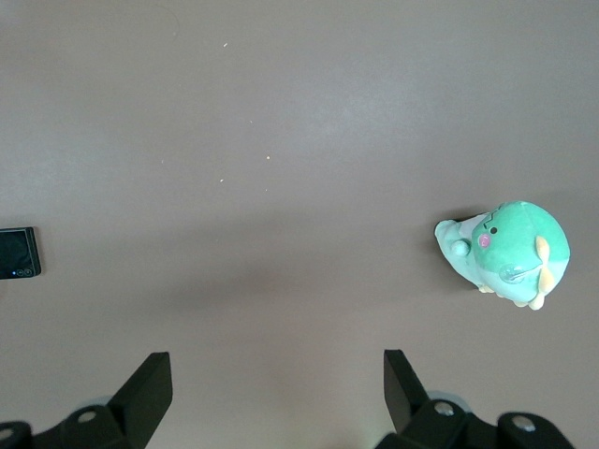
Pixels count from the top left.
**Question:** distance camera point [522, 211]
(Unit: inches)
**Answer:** 17.0 in.

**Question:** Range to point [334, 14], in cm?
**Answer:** 52.6 cm.

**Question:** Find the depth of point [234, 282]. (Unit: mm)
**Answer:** 610 mm.

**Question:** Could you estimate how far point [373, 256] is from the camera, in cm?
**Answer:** 59.6 cm.

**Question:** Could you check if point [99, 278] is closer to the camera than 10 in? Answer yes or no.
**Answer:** No.

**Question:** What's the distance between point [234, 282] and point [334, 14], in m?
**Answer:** 0.445 m.

